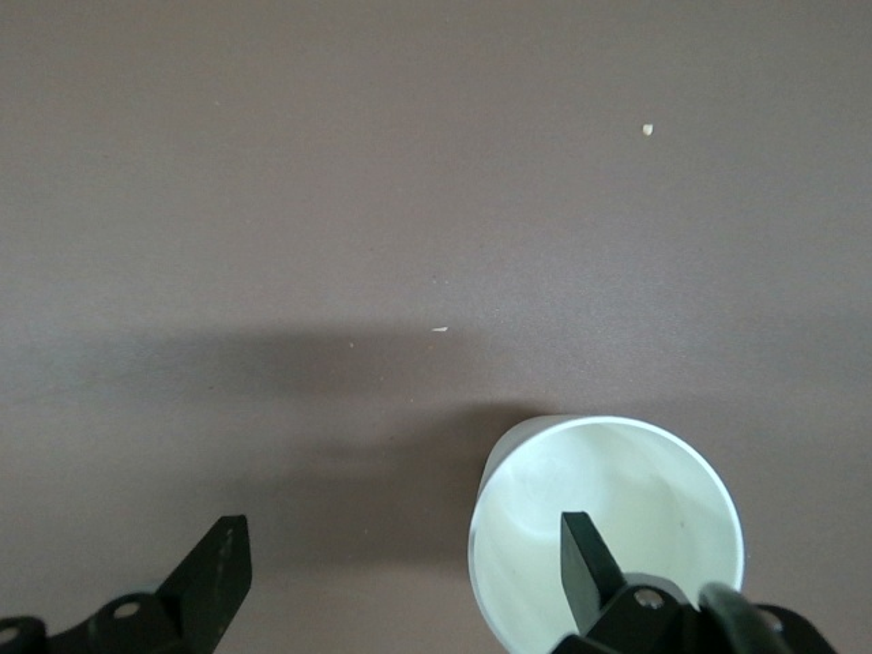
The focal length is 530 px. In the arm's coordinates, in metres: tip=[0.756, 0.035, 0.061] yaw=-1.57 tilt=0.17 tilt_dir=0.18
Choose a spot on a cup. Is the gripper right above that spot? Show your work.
Cup: pixel (661, 510)
Going straight down, the gripper lands at: (417, 474)
Gap right in the picture ~ 0.094 m
Gap up in the picture ~ -0.008 m
Picture right, in the arm's axes = (cos(yaw), sin(yaw)) = (cos(-1.57), sin(-1.57)) = (0.001, -1.000)
Picture up, in the arm's axes = (-sin(yaw), cos(yaw)) = (1.000, 0.001)
Move = gap right * picture right + gap up * picture up = 0.094 * (0.001, -1.000) + (-0.008) * (1.000, 0.001) = (-0.008, -0.094) m
Target = tip + move = (0.756, 0.035) + (-0.008, -0.094) = (0.748, -0.059) m
Length of the move = sqrt((-0.008)**2 + (-0.094)**2) = 0.094 m
Lined up (within 0.02 m)? 0.094 >= 0.02, so no
